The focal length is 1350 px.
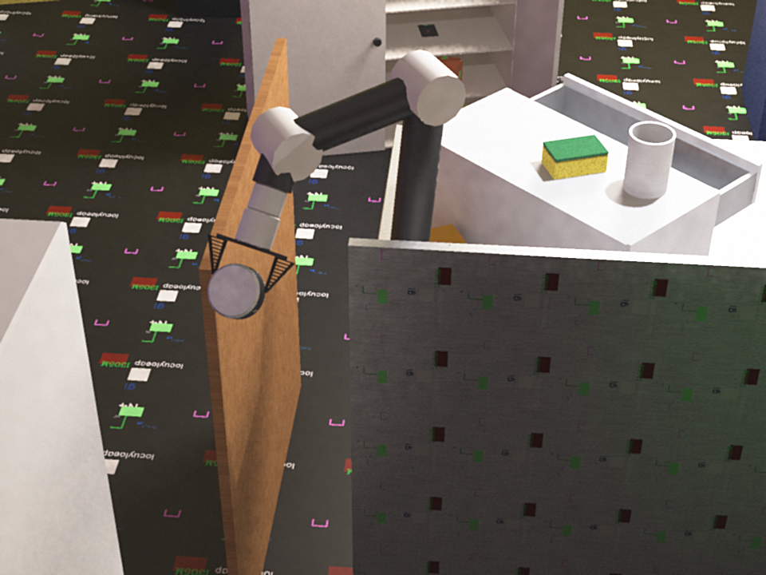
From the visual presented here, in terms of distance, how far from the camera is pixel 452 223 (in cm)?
245.7

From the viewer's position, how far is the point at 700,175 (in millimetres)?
2464

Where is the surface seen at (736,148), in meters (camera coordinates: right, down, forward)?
(0.733, -0.289, 2.800)

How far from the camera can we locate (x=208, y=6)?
5.01 meters

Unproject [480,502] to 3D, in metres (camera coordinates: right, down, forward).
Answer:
(0.171, 0.376, 2.358)

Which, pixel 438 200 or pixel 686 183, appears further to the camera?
pixel 438 200

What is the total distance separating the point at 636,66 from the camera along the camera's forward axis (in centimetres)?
472.6

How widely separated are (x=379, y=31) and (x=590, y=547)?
205.8cm

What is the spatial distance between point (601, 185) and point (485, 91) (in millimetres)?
2011

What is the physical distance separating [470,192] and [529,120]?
194 mm

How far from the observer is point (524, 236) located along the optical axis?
7.609ft

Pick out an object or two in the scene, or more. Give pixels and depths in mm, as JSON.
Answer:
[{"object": "can", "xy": [236, 291], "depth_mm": 2064}]

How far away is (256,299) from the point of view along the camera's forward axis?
80.98 inches

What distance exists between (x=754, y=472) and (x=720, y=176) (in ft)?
1.76

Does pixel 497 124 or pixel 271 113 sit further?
pixel 497 124

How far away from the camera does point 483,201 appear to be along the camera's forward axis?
2.36 m

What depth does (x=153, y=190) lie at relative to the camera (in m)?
4.07

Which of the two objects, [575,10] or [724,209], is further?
[575,10]
